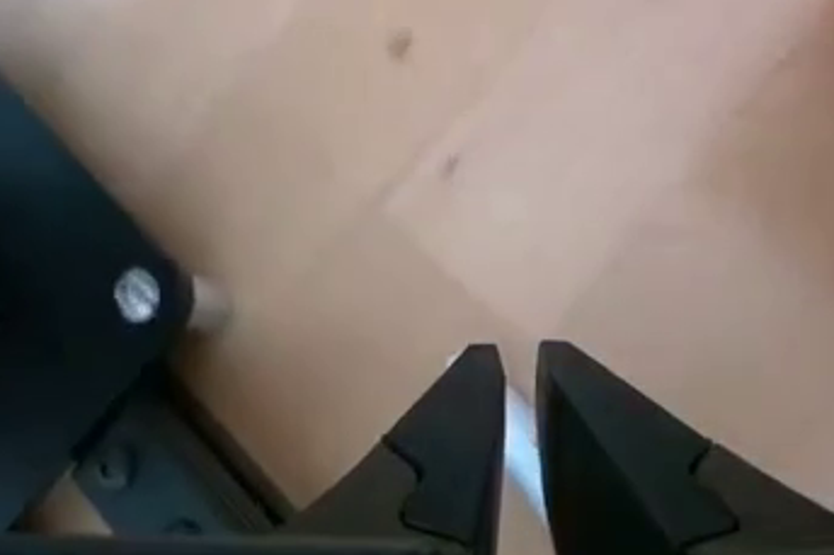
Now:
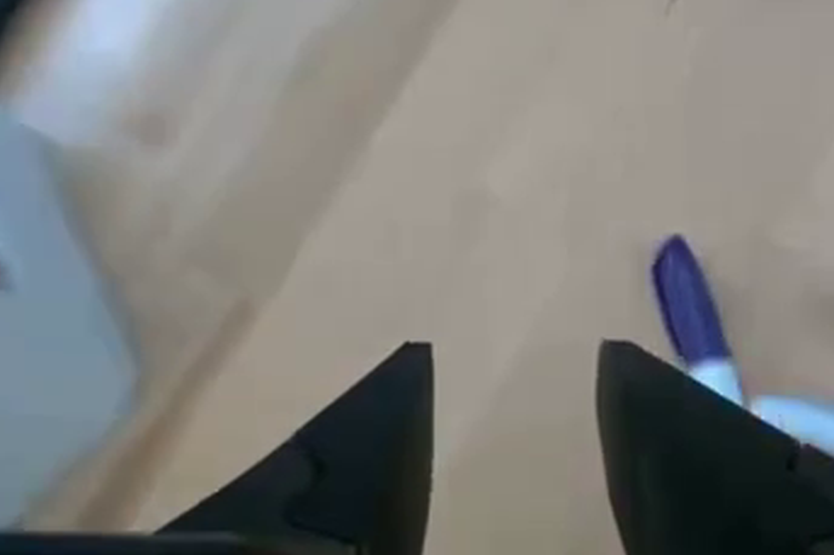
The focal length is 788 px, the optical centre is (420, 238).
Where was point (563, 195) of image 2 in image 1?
out of view
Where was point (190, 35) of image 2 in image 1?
out of view
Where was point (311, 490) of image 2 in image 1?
on the gripper
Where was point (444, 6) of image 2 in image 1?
out of view
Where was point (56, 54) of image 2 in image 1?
out of view
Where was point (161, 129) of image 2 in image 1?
out of view
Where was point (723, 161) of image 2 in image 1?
out of view
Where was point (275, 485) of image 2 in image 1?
on the gripper
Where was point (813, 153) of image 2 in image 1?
out of view
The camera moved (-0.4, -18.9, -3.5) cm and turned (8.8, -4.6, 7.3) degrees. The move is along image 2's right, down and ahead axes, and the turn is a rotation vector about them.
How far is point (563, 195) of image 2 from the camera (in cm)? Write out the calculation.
Same point in image 1: out of view, so can't triangulate
Depth ≈ 27.0 cm
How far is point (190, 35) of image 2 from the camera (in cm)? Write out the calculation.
Same point in image 1: out of view, so can't triangulate
Depth ≈ 37.6 cm
